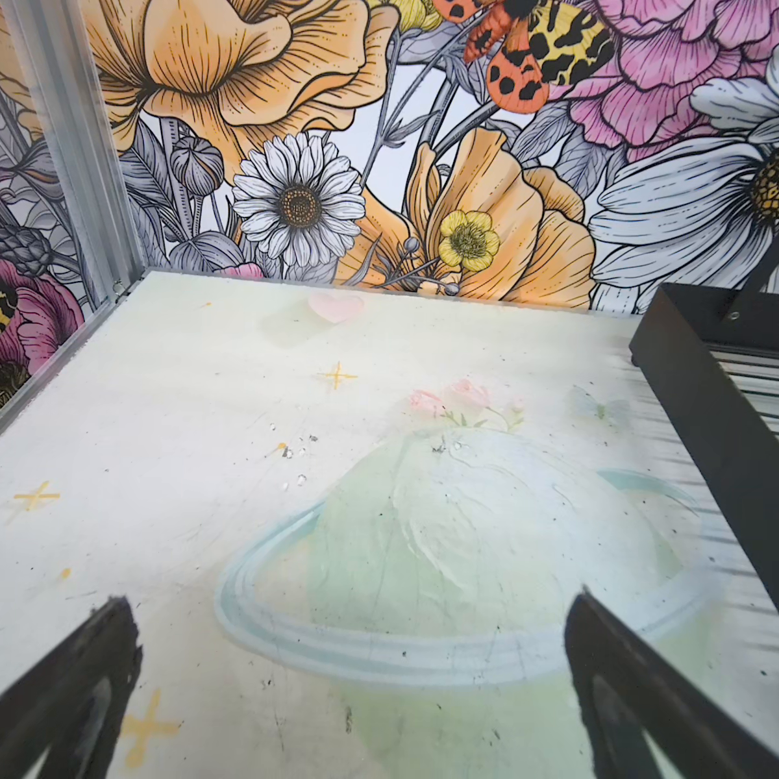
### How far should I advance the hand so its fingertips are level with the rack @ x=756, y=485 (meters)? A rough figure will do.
Moving straight along its axis, the tool tip reaches the level of the rack @ x=756, y=485 after 0.10 m.

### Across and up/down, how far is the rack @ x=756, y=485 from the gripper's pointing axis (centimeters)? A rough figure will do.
To center the rack @ x=756, y=485 on the tool axis, the gripper moves 20 cm to the right and 5 cm down.

